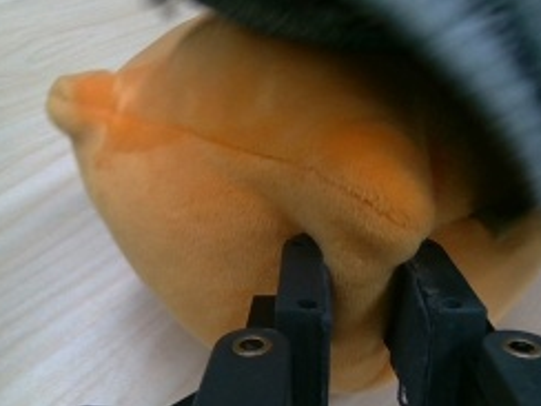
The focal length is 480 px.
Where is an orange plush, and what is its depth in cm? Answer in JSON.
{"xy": [256, 138], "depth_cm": 9.2}
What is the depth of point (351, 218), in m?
0.09
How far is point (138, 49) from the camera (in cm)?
25.4
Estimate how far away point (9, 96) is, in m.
0.22
